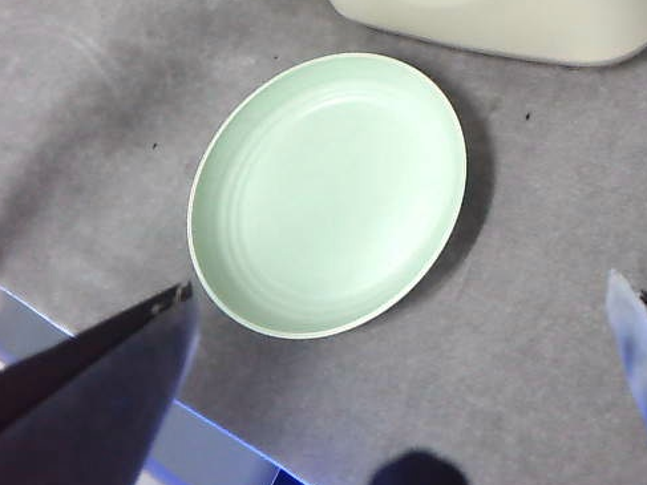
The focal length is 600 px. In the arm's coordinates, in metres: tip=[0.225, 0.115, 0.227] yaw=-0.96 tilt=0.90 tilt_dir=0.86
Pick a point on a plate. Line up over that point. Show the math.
Plate: at (327, 193)
Where the gripper would land: (527, 420)
Offset right in the picture: about -0.122 m
Offset up in the picture: about 0.146 m
Picture right, in the arm's axes = (cos(yaw), sin(yaw)) = (cos(-0.96), sin(-0.96)) = (0.574, -0.819)
Picture up, in the arm's axes = (-sin(yaw), cos(yaw)) = (0.819, 0.574)
Move = offset right * picture right + offset up * picture up = -0.122 * (0.574, -0.819) + 0.146 * (0.819, 0.574) = (0.050, 0.184) m
New position = tip + move = (0.225, 0.115) + (0.050, 0.184) = (0.275, 0.299) m
Distance to move = sqrt(0.050^2 + 0.184^2) = 0.191 m
Already lined up (within 0.02 m)? 0.191 >= 0.02, so no
